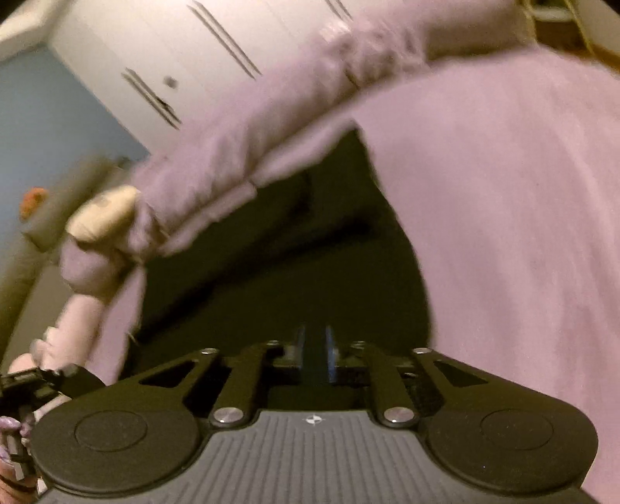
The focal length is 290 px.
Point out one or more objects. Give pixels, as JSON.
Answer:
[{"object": "blue wall", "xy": [47, 113]}]

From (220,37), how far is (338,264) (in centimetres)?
222.4

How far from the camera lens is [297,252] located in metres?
0.359

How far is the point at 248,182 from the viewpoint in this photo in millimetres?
683

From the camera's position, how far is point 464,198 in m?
0.275

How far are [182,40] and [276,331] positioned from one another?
237.1cm

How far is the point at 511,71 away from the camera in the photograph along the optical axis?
13.76 inches

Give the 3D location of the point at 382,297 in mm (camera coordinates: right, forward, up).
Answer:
(61, 252, -33)

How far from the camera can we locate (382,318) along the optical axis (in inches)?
9.44

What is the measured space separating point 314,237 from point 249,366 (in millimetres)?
266

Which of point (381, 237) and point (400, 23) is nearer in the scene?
point (381, 237)

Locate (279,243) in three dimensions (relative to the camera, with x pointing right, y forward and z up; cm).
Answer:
(-4.5, 37.8, 2.2)

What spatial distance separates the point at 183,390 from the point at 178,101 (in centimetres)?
257.7

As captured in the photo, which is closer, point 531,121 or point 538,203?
point 538,203

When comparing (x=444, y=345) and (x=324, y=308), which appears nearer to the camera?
(x=444, y=345)

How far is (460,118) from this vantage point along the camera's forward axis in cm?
35.6

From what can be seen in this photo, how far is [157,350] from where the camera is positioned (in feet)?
1.411

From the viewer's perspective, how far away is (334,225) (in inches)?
12.57
